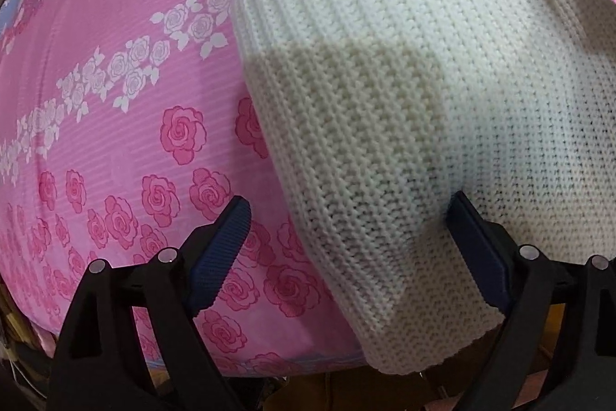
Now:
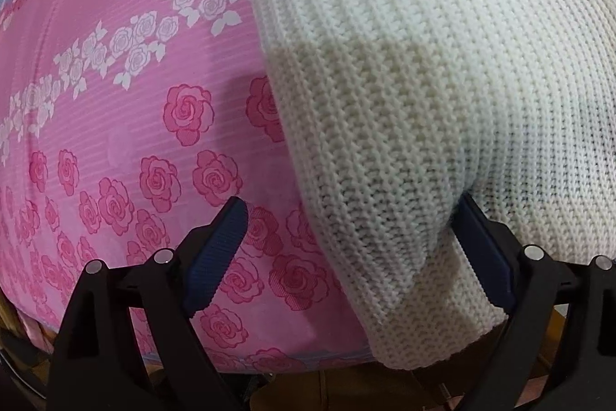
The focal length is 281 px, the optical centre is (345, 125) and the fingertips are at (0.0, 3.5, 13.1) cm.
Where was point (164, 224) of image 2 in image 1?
[166, 238]
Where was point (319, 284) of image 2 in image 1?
[310, 292]
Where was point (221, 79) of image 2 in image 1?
[211, 100]
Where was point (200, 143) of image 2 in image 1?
[195, 162]
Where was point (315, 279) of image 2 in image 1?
[306, 287]
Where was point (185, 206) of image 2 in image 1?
[184, 221]
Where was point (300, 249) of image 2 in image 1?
[292, 259]
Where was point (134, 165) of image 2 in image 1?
[136, 184]
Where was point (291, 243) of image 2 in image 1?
[282, 254]
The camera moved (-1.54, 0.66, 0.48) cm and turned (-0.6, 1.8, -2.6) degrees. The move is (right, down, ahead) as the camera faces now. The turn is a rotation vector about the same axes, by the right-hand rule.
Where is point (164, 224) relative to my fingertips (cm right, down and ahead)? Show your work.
Match in image 1: (166, 238)
Lens distortion: too large to triangulate
Estimated depth ~ 14.9 cm
Right of the camera ~ -12.0 cm
Down from the camera ~ 6.6 cm
Offset = (right, down, depth) - fingertips = (-12.0, 6.6, 14.9) - (0.0, 3.5, 13.1) = (-12.0, 3.1, 1.8) cm
Would closing now pinch that exact spot? no
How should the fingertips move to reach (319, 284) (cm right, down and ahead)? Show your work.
Match in image 1: (310, 292)
Lens distortion: too large to triangulate
Estimated depth ~ 14.7 cm
Right of the camera ~ -1.6 cm
Down from the camera ~ 9.5 cm
Offset = (right, down, depth) - fingertips = (-1.6, 9.5, 14.7) - (0.0, 3.5, 13.1) = (-1.6, 6.0, 1.6) cm
Would closing now pinch that exact spot? no
